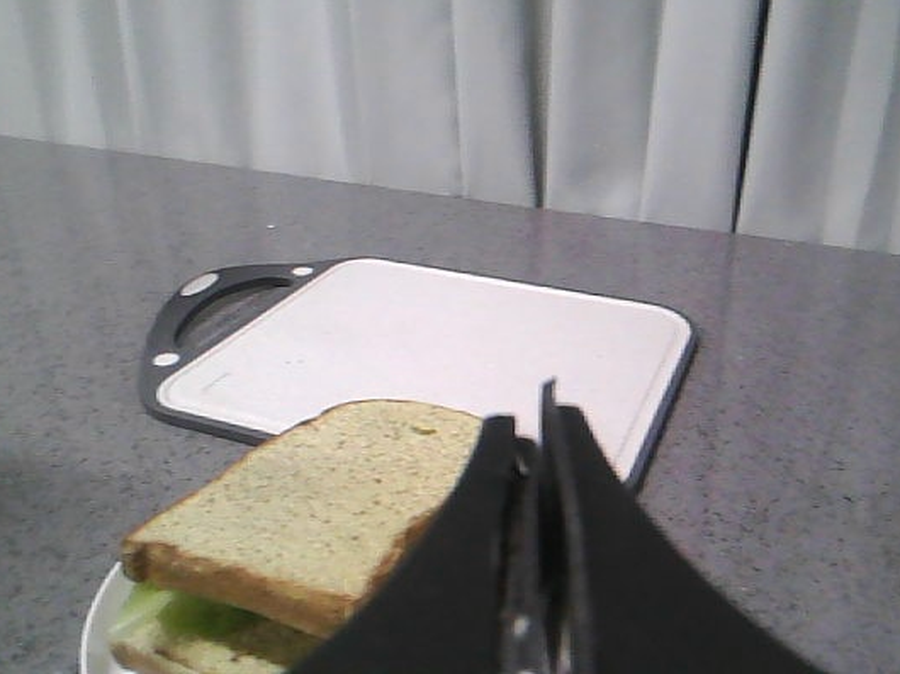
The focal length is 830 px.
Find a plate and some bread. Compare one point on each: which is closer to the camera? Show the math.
Plate: at (111, 588), depth ≈ 36.1 cm
Bread: at (296, 533), depth ≈ 32.2 cm
Compare the depths: 32.2 < 36.1
Answer: bread
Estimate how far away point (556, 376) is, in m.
0.54
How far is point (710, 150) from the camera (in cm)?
76.2
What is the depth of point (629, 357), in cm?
56.1
